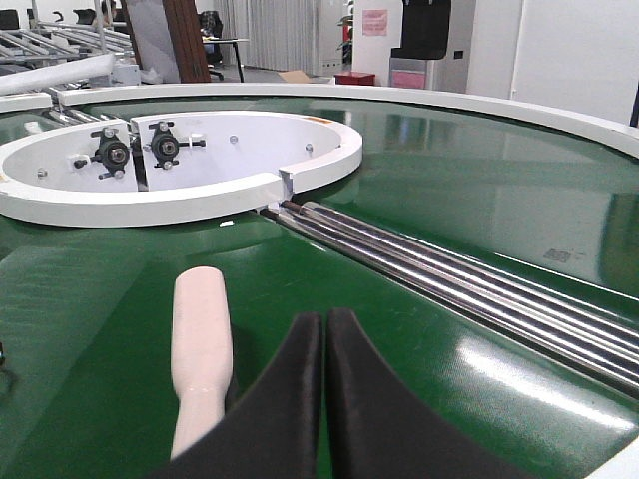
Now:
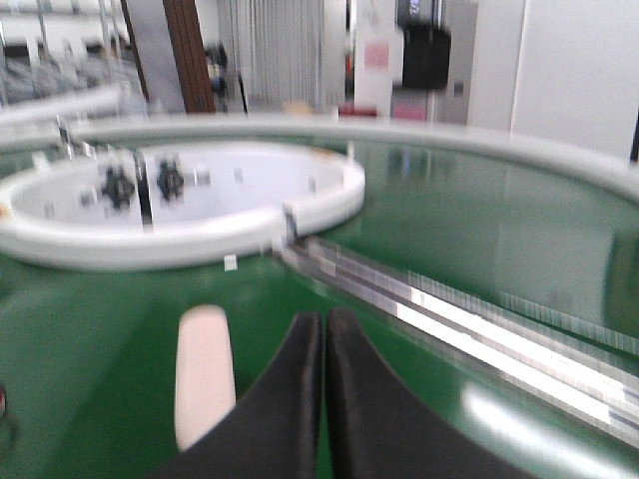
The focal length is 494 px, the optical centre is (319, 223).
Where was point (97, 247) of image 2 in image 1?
[92, 207]
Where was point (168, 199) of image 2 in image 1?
[163, 164]
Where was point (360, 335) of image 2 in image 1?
on the gripper
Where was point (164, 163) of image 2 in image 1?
[158, 130]
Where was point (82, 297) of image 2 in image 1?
[78, 256]
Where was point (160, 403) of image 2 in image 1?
[157, 354]
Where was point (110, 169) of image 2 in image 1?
[103, 136]
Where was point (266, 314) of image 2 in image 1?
[262, 271]
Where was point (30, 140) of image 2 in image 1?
[22, 108]
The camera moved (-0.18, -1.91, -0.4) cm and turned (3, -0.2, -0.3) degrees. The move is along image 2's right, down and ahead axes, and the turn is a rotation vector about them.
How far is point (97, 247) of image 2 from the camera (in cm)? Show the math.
Same point in image 1: (92, 207)
Lens distortion: small
With the camera's turn undone = (92, 207) rotated by (-3, 0.2, 0.3) degrees = (94, 232)
Parallax in y = 232 - 247 = -15 px
Pixels from centre = 232 - 223 = 9 px
Depth = (focal length * move down - pixels from centre * move ahead) / parallax = (494 * (-1.91) - 9 * (-0.4)) / (-15) = (-943.54 - (-3.6)) / (-15) = -939.94 / (-15) = 62.7 cm
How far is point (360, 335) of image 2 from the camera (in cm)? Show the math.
Same point in image 1: it moves with the camera, so can't triangulate
Estimated depth ~ 10.1 cm
